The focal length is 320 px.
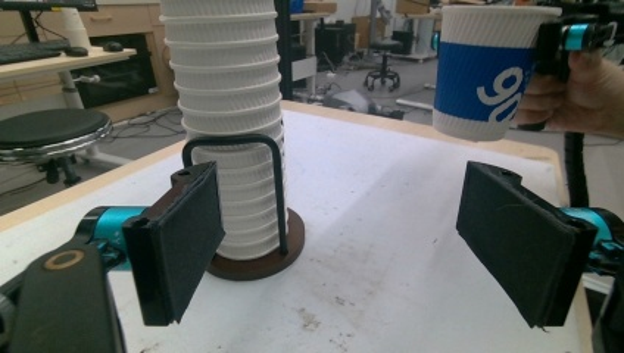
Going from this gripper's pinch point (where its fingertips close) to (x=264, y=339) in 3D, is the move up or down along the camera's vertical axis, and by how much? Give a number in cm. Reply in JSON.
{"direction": "down", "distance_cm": 10.9}

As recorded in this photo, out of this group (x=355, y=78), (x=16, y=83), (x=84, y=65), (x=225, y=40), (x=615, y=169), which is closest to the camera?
(x=225, y=40)

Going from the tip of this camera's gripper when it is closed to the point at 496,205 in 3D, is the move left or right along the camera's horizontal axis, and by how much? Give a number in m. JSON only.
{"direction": "right", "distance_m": 0.038}

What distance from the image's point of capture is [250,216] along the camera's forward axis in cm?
25.9

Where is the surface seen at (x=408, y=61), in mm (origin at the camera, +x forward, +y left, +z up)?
(4528, -1366, 1643)

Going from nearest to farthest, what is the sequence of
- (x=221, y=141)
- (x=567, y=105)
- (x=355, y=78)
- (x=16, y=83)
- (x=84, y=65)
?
1. (x=221, y=141)
2. (x=567, y=105)
3. (x=84, y=65)
4. (x=16, y=83)
5. (x=355, y=78)

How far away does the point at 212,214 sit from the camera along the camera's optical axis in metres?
0.097

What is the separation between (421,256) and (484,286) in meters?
0.056

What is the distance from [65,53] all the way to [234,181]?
1588mm

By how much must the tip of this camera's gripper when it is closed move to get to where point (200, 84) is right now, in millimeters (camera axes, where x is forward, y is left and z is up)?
(96, 83, 68)

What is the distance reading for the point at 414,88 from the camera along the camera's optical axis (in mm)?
3249

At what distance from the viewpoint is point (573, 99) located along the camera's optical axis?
29.4 cm

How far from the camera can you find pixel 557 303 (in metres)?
0.063

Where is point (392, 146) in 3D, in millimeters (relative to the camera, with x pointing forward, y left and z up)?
(522, -131, 49)

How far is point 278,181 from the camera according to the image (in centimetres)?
24.8

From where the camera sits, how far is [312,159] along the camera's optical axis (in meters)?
0.482

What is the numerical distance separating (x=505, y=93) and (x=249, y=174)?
0.632 feet

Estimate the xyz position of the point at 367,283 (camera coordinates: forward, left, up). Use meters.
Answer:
(0.272, -0.047, -0.091)

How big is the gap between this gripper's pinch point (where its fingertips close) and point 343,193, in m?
0.285

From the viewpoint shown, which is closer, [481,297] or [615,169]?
[481,297]

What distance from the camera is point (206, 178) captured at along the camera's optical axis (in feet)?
0.304

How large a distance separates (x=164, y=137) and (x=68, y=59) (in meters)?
0.972

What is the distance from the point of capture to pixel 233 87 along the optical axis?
210mm

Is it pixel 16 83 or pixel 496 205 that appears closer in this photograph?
pixel 496 205

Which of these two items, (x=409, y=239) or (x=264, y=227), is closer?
(x=264, y=227)

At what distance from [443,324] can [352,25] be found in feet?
15.292

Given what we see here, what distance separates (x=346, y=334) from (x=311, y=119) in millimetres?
467
